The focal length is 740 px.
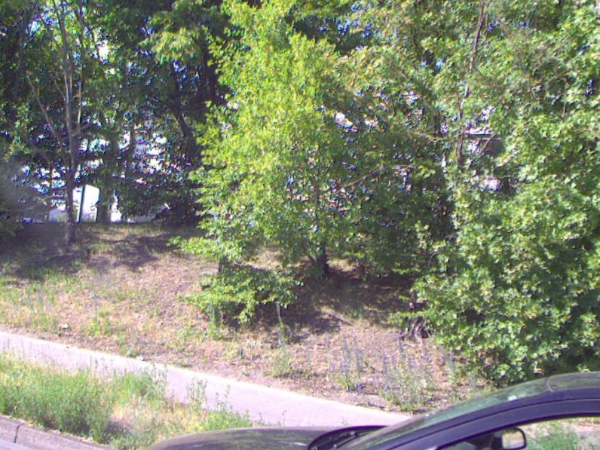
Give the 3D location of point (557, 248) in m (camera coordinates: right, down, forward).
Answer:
(2.92, 0.28, 9.09)

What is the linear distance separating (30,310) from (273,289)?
14.5 ft

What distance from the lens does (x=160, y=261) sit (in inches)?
591

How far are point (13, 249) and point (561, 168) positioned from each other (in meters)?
12.0

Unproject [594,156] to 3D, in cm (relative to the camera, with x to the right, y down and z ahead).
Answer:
(360, -79, 996)

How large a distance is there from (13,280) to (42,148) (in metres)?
6.09

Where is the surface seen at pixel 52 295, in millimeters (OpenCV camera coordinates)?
(-4693, 1279, 13599)

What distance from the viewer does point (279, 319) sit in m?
12.2

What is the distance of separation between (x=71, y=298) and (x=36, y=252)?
118 inches

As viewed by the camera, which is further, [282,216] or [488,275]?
[282,216]

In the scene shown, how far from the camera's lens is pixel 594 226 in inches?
350

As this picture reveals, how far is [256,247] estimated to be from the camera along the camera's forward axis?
13134mm

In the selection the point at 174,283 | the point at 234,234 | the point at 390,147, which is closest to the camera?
the point at 390,147

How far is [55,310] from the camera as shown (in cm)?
1285

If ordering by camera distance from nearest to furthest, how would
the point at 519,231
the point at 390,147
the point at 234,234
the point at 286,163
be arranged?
the point at 519,231 < the point at 286,163 < the point at 390,147 < the point at 234,234

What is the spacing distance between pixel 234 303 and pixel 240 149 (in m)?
2.44

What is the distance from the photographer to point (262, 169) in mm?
10866

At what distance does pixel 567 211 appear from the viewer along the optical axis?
9.05 m

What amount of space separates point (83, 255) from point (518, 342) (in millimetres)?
9589

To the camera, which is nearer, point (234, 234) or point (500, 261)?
point (500, 261)

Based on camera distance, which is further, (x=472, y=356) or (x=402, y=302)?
(x=402, y=302)

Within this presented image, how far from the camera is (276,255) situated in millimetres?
15015

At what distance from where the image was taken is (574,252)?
29.9 ft
